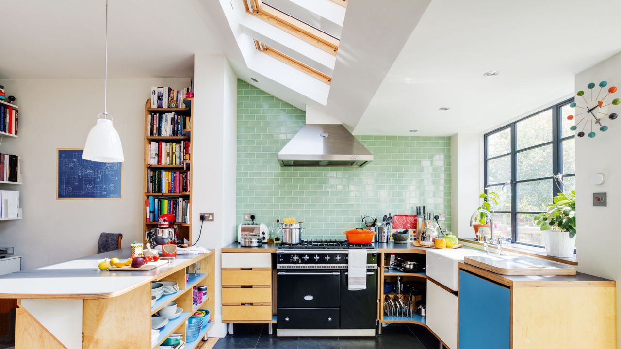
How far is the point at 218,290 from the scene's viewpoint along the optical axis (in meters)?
3.66

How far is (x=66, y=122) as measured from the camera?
4.21 meters

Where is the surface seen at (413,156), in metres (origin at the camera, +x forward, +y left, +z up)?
(4.60, -1.41, 0.24)

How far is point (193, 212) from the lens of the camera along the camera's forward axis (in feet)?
12.1

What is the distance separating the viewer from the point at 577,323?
213cm

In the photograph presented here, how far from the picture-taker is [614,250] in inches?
83.2

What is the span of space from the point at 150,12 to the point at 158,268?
2.13m

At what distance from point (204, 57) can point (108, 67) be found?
117 centimetres

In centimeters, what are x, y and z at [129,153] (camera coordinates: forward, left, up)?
(416, 225, 26)

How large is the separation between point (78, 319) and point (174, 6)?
7.82 feet

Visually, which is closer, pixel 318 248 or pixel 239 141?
pixel 318 248

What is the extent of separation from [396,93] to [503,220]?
2146 mm

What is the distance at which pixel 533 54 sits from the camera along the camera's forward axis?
82.4 inches

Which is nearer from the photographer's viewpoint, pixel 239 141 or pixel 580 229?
pixel 580 229

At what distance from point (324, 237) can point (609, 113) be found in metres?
3.15

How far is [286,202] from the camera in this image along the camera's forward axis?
4469mm

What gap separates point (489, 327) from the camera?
242 centimetres

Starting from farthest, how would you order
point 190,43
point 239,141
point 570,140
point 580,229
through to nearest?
point 239,141, point 190,43, point 570,140, point 580,229

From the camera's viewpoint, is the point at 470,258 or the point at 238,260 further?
the point at 238,260

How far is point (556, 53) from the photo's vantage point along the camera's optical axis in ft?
6.84

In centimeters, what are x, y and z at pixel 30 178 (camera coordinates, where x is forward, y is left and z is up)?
(417, 350, -5)

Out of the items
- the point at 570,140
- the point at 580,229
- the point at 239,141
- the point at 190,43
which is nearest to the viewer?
the point at 580,229

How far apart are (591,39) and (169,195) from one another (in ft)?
13.3
